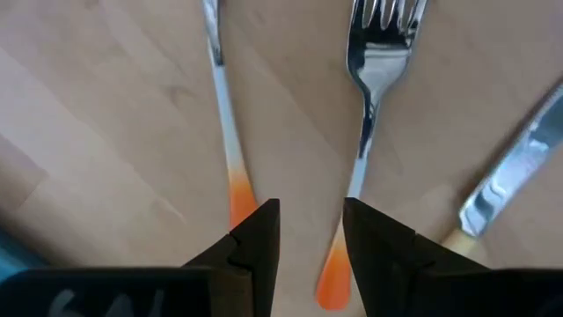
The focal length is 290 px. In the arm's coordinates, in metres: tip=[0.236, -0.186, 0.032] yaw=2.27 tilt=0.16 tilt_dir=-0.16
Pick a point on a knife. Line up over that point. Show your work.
Knife: pixel (538, 140)
Going straight down, the gripper lands at: (313, 160)
Error right in the image ≈ 0.101 m
Error up in the image ≈ 0.017 m
Image right, in the arm's axes = (cos(yaw), sin(yaw)) = (cos(2.27), sin(2.27)) = (-0.644, 0.765)
Image up, in the arm's axes = (-sin(yaw), cos(yaw)) = (-0.765, -0.644)
Move = error right · image right + error up · image up = 0.101 · (-0.644, 0.765) + 0.017 · (-0.765, -0.644) = (-0.078, 0.066) m
New position = tip + move = (0.236, -0.186) + (-0.078, 0.066) = (0.158, -0.120) m
Distance to move = √((-0.078)² + 0.066²) = 0.102 m
Lined up before the move (within 0.02 m)? 0.102 ≥ 0.02, so no
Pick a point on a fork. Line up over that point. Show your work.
Fork: pixel (382, 35)
Going straight down, the gripper lands at: (313, 160)
Error right in the image ≈ 0.025 m
Error up in the image ≈ 0.059 m
Image right, in the arm's axes = (cos(yaw), sin(yaw)) = (cos(2.27), sin(2.27)) = (-0.644, 0.765)
Image up, in the arm's axes = (-sin(yaw), cos(yaw)) = (-0.765, -0.644)
Move = error right · image right + error up · image up = 0.025 · (-0.644, 0.765) + 0.059 · (-0.765, -0.644) = (-0.061, -0.019) m
New position = tip + move = (0.236, -0.186) + (-0.061, -0.019) = (0.175, -0.205) m
Distance to move = √((-0.061)² + (-0.019)²) = 0.064 m
Lined up before the move (within 0.02 m)? 0.064 ≥ 0.02, so no
